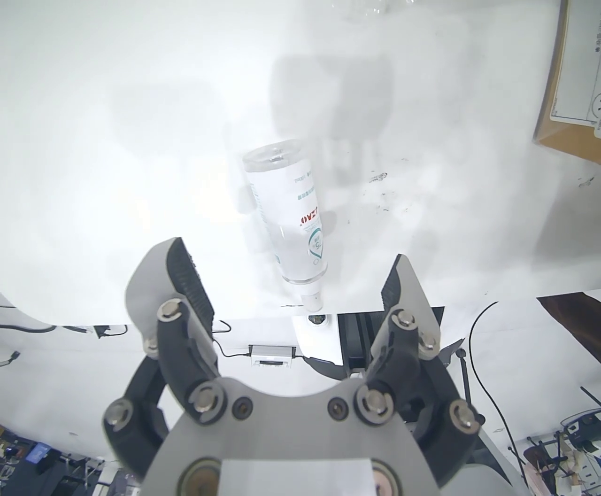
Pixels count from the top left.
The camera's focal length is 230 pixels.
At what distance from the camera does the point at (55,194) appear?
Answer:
168 millimeters.
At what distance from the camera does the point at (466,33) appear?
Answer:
109 millimeters.
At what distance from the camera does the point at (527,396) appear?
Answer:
1793 millimeters.
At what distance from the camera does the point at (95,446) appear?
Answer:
2845 millimeters.
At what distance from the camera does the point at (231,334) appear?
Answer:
1295 millimeters.
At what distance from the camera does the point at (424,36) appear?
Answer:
111 millimeters.
